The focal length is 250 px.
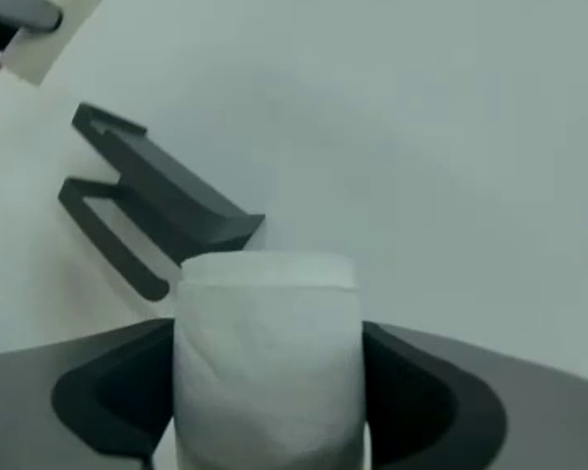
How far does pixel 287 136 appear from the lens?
0.234 meters

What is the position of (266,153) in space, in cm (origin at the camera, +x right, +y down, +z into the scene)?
(-2.7, -8.2, 23.7)

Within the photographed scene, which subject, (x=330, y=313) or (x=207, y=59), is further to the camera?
(x=207, y=59)

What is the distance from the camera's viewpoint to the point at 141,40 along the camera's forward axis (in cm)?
24.6

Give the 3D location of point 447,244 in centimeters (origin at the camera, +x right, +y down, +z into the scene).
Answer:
(14.7, 1.2, 22.0)

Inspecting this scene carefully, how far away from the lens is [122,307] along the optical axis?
277 mm

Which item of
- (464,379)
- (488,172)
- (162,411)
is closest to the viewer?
(464,379)

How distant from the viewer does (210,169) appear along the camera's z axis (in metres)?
0.243

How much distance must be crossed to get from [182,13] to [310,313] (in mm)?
401

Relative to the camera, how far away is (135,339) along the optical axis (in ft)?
0.204

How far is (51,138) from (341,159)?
1.486ft

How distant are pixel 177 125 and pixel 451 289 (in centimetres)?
33.8

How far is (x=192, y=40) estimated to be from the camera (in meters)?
0.240

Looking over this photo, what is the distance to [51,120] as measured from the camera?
272 millimetres

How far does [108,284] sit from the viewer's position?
0.278 metres

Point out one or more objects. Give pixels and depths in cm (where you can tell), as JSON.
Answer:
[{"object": "holder", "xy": [159, 198]}, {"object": "new roll", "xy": [267, 390], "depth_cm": 6.7}]

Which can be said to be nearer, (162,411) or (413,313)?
(162,411)

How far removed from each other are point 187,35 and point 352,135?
255 millimetres
